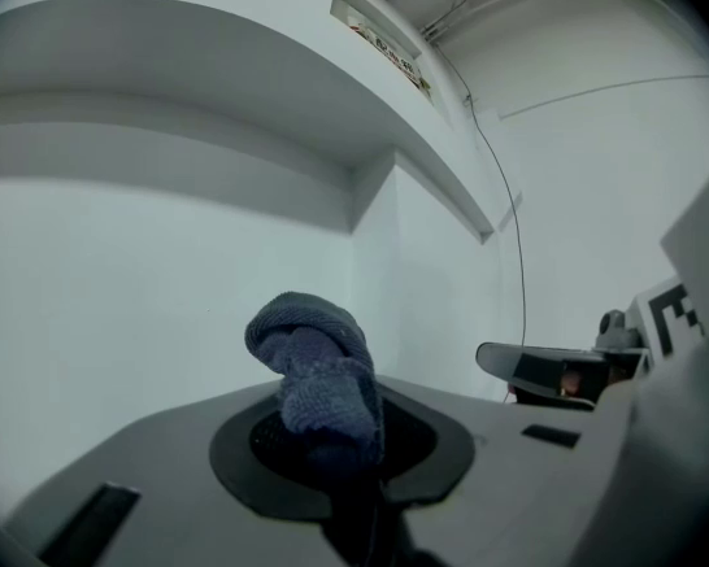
> What's the depth of the spot at pixel [449, 178] in this frame? In millimetres, please. Number only.
404
> What's the depth of the spot at pixel [242, 191] in this frame? In millimetres, please. Number only.
236
> What's the depth of the spot at pixel [186, 395] in this frame? In millimetres, please. Number only.
177
> What's the depth of the spot at pixel [213, 117] in this frame? In millimetres, please. Number only.
194
> What's the depth of the spot at pixel [422, 296] in this frame? In millimetres, please. Number only.
347
> What's the depth of the spot at pixel [438, 299] in this frame? In millimetres, please. Number only.
394
> Range to the spot at pixel [400, 162]? In millimetres, please. Number only.
323
> What's the spatial distance between the spot at pixel [449, 178] and the spot at pixel [186, 395]? In millimetres, please. Number only.
623
